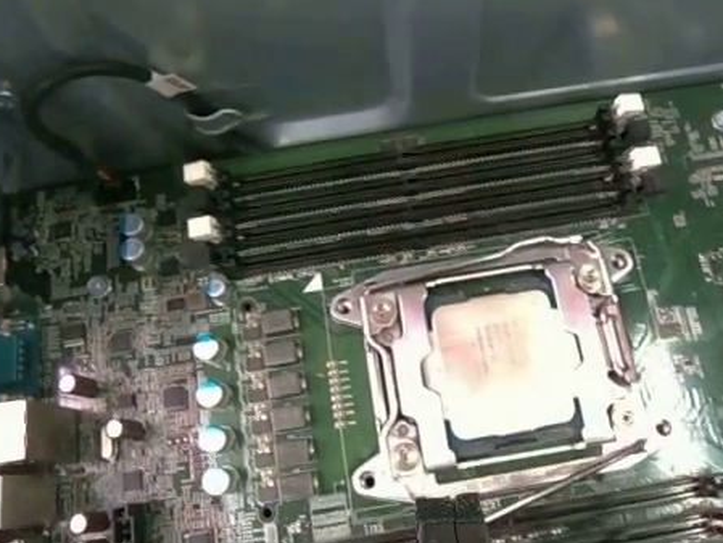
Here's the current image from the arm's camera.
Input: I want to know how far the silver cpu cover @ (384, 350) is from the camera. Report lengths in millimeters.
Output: 204 millimeters.
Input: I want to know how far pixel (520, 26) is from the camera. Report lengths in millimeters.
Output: 190 millimeters.
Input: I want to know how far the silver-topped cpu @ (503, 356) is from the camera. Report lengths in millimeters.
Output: 197 millimeters.
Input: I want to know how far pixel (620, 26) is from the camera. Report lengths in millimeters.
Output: 195 millimeters.
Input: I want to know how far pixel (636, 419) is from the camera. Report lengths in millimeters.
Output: 190 millimeters.
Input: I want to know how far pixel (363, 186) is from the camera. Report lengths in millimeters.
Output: 223 millimeters.
